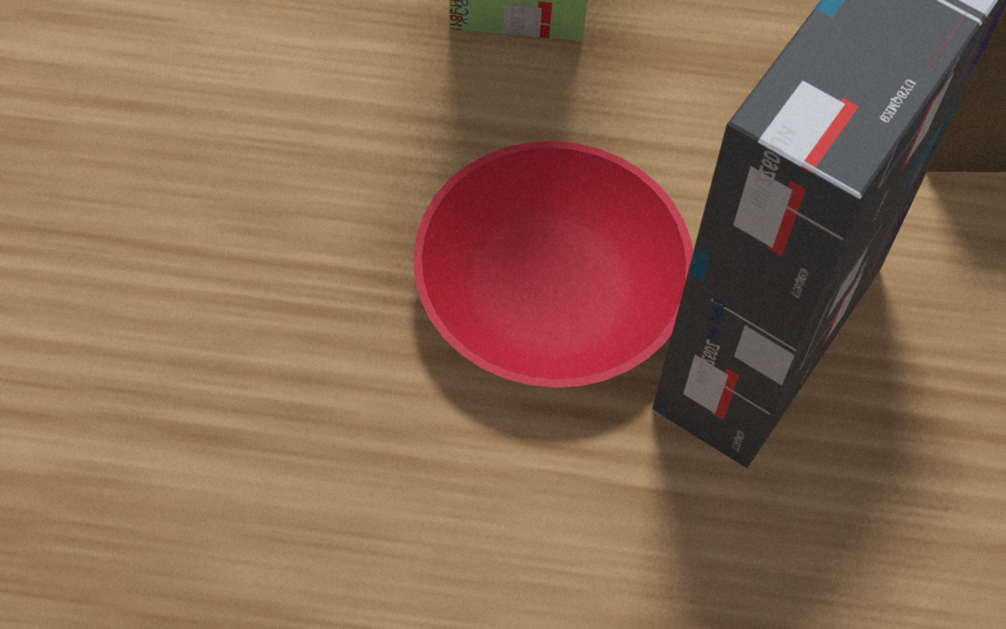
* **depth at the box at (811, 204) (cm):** 43
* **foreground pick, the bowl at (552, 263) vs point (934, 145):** point (934, 145)
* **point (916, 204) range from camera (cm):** 62
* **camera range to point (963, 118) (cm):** 60
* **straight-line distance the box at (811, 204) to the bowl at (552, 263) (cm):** 18
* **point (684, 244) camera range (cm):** 58
